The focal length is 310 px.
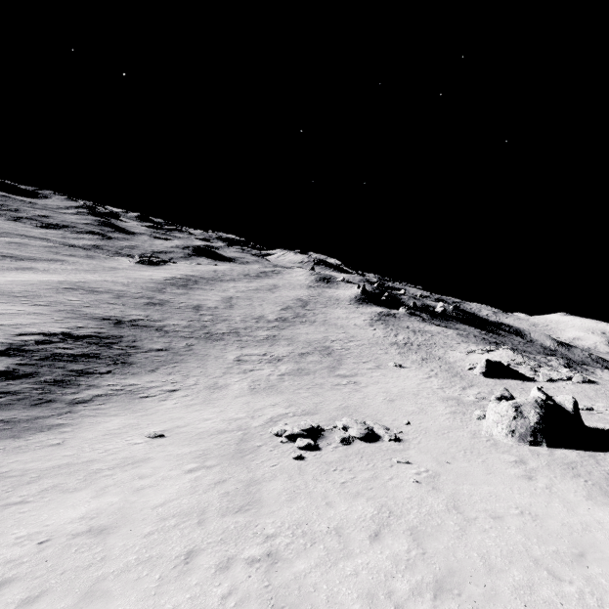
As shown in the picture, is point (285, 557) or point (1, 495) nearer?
point (285, 557)

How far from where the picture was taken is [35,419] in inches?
655

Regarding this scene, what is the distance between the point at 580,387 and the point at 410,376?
17.3 m

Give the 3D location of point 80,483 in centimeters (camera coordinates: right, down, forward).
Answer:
(-843, 679, 1188)

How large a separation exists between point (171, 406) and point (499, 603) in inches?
777

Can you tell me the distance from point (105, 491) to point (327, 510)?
8.09 m

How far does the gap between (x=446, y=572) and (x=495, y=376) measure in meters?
34.9

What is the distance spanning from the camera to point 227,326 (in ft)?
162

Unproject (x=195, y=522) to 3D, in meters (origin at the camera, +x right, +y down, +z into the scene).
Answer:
(-3.38, 6.84, 9.80)

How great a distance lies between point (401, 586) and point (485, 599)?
1.81 meters

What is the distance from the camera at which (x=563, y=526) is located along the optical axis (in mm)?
9496

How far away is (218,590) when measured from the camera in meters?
7.31

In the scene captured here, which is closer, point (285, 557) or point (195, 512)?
point (285, 557)

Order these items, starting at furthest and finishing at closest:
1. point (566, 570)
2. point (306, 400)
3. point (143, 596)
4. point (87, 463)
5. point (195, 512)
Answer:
1. point (306, 400)
2. point (87, 463)
3. point (195, 512)
4. point (566, 570)
5. point (143, 596)

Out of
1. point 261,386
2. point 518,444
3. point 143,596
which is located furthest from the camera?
point 261,386

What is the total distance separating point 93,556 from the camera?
8391 mm

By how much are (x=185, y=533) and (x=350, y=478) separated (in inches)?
248

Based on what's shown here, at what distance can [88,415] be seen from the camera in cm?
1821

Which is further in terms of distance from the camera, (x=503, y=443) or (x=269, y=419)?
(x=269, y=419)

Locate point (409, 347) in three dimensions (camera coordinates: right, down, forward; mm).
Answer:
(17125, 7255, 51008)

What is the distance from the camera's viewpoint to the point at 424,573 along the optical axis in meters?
7.72

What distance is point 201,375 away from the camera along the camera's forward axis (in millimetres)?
28759

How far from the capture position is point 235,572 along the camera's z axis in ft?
25.7
